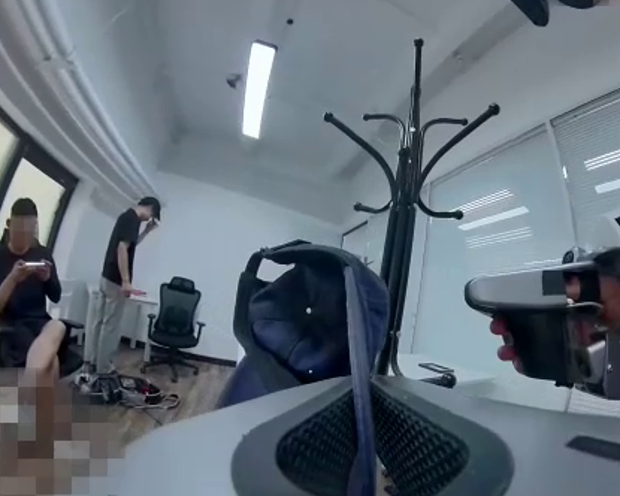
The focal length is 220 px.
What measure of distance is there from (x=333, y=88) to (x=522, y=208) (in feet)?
7.900

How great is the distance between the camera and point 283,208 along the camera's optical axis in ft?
12.447

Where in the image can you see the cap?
[298, 315]

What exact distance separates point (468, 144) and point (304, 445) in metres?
2.141

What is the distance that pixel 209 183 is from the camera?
11.508 ft

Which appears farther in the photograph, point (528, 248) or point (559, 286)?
point (528, 248)

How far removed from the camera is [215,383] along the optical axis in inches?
95.79

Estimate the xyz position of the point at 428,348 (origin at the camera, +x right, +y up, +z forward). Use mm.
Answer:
(840, -747, 1391)

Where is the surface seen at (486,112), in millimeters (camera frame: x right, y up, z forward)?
(291, 250, 287)

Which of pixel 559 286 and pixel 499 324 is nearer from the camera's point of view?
pixel 559 286

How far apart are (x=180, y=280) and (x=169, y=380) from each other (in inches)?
48.24

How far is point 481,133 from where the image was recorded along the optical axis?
4.461ft

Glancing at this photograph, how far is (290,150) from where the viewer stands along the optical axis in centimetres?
371.4

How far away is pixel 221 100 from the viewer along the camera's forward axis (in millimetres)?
2831

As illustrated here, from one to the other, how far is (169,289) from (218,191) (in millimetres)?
1602

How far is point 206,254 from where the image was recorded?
330.3cm

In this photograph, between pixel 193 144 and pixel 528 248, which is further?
pixel 193 144

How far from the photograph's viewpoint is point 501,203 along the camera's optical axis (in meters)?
1.103
